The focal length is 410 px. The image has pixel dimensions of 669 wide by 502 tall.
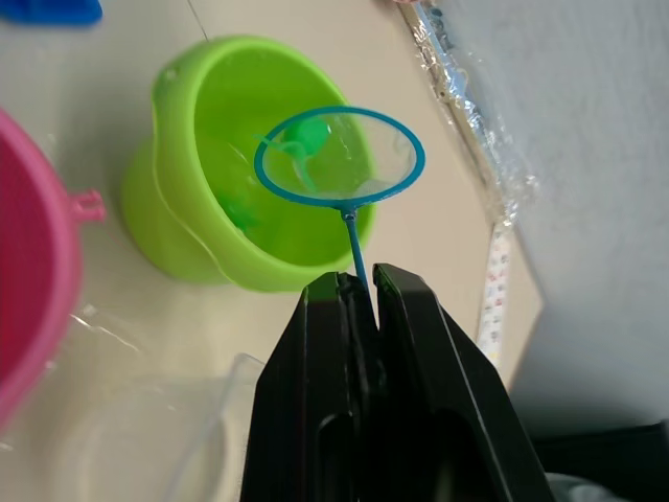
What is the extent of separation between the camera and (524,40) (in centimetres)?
54.0

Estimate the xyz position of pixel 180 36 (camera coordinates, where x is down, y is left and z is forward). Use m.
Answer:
(-0.141, 0.103, 0.273)

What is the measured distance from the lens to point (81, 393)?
0.669ft

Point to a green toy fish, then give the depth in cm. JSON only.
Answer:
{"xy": [305, 134], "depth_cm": 19.5}

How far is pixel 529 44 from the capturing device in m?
0.539

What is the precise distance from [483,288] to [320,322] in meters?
0.512

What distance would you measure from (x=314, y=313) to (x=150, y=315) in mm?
197

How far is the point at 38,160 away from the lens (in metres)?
0.124

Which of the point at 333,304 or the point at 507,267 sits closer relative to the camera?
the point at 333,304

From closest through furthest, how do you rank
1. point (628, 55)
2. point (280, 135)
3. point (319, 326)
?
point (319, 326), point (280, 135), point (628, 55)

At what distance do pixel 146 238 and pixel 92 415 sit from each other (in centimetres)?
9.4

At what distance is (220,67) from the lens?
185 mm

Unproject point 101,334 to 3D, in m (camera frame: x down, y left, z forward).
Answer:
(0.046, 0.122, 0.216)

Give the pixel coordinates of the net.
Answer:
(339, 155)

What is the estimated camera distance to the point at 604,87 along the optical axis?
51.9 cm

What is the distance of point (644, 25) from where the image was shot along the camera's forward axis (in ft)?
1.536

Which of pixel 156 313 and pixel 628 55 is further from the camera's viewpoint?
pixel 628 55

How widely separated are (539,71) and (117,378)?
59.8 centimetres

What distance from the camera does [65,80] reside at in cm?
21.6
